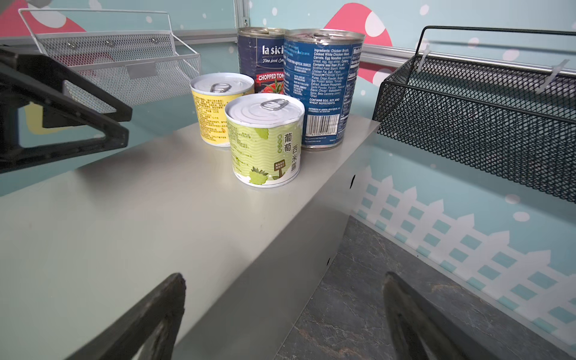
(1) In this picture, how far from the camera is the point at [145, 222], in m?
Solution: I'd say 0.162 m.
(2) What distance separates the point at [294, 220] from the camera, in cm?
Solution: Close to 17.6 cm.
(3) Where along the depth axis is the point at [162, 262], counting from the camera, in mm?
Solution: Maybe 138 mm.
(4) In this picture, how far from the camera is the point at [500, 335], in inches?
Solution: I'd estimate 16.3 in.
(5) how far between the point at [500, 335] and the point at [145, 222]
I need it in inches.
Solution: The distance is about 26.4 in.
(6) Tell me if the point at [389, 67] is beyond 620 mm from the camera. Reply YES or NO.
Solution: NO
